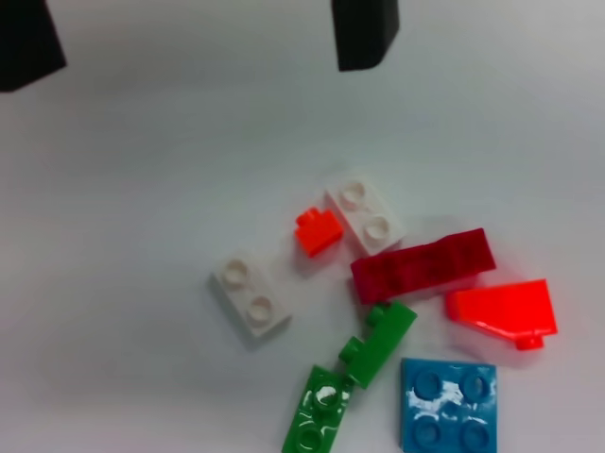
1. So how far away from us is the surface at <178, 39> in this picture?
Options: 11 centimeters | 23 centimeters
23 centimeters
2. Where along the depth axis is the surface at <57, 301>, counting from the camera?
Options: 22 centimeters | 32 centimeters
22 centimeters
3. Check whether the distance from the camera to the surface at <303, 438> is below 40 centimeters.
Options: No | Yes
Yes
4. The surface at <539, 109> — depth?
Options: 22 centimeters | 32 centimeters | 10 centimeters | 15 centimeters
22 centimeters
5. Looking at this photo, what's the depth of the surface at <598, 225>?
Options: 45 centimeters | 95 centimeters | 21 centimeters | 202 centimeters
21 centimeters
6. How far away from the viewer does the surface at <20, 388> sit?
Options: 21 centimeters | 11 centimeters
21 centimeters
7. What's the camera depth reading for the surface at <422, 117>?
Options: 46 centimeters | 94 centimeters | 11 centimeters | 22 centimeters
22 centimeters
